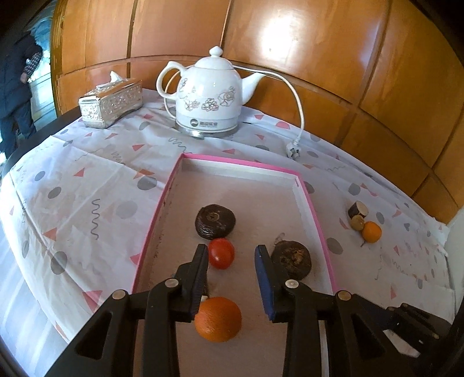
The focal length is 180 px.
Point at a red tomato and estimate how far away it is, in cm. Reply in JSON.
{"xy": [221, 253], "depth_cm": 16.0}
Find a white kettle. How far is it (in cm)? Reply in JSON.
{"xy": [211, 93], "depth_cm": 29.1}
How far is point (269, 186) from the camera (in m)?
0.273
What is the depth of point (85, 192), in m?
0.205
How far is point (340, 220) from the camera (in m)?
0.261
